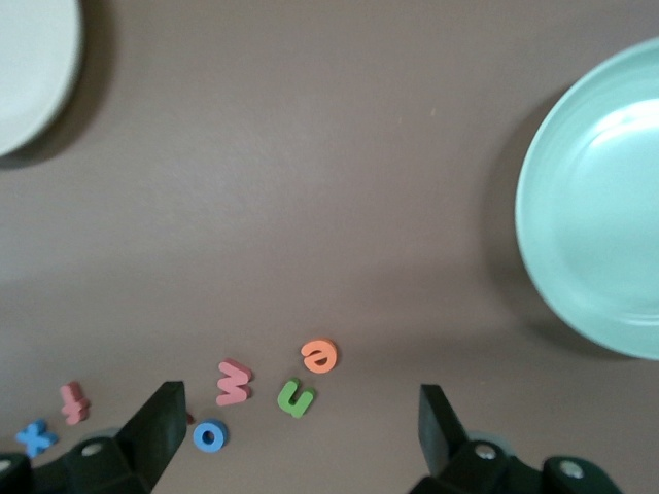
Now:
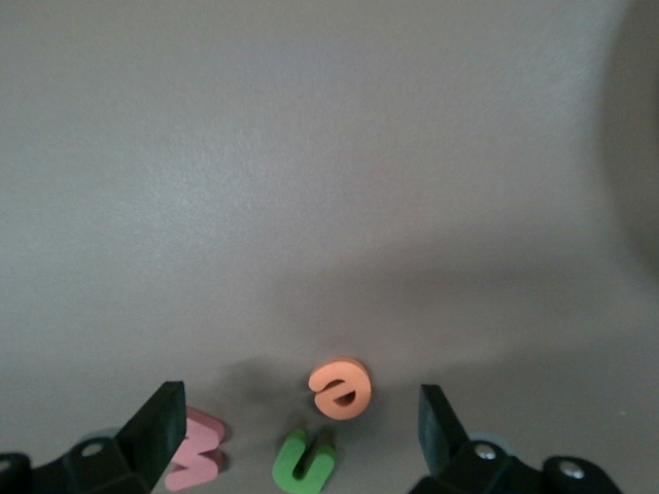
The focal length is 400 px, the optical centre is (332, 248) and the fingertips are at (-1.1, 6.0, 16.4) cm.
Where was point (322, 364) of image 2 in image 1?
[309, 341]
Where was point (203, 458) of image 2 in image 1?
[238, 388]
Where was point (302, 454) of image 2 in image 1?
[295, 390]
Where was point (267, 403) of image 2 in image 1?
[275, 360]
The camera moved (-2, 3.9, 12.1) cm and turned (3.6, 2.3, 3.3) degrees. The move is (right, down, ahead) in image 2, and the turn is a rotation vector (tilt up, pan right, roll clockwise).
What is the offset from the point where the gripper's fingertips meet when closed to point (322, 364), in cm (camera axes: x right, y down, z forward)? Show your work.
Same point in image 1: (309, 341)
Lens distortion: small
With the camera's turn undone = (309, 341) rotated by (-3.6, -2.3, -3.3) degrees = (299, 370)
Parallax in x = 299 - 322 = -23 px
Pixels from centre = 299 - 332 = -33 px
Depth = (focal length * move right - pixels from centre * move ahead) / parallax = (400 * (-2) - (-33) * 12.1) / (-23) = (-800 - (-399.3)) / (-23) = -400.7 / (-23) = 17.4 cm
Right of the camera = (x - centre x) * depth / focal length = (322 - 332) * 17.4 / 400 = -0.4 cm
Down from the camera = (y - centre y) * depth / focal length = (364 - 248) * 17.4 / 400 = 5.0 cm
From the fingertips = (right, down, depth) - fingertips = (-0.4, 5.0, 17.4) - (-1.1, 6.0, 16.4) = (0.7, -1.0, 1.0) cm
Would the fingertips close on that exact spot? maybe
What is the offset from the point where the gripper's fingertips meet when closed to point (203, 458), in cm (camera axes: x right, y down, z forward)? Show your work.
Same point in image 1: (238, 388)
Lens distortion: small
With the camera's turn undone = (238, 388) rotated by (-3.6, -2.3, -3.3) degrees = (228, 424)
Parallax in y = 424 - 458 = -34 px
Pixels from centre = 424 - 248 = 176 px
Depth = (focal length * move down - pixels from centre * move ahead) / parallax = (400 * 3.9 - 176 * 12.1) / (-34) = (1560 - 2129.6) / (-34) = -569.6 / (-34) = 16.8 cm
Right of the camera = (x - centre x) * depth / focal length = (203 - 332) * 16.8 / 400 = -5.4 cm
Down from the camera = (y - centre y) * depth / focal length = (458 - 248) * 16.8 / 400 = 8.8 cm
From the fingertips = (right, down, depth) - fingertips = (-5.4, 8.8, 16.8) - (-1.1, 6.0, 16.4) = (-4.3, 2.8, 0.4) cm
Would the fingertips close on that exact spot? no
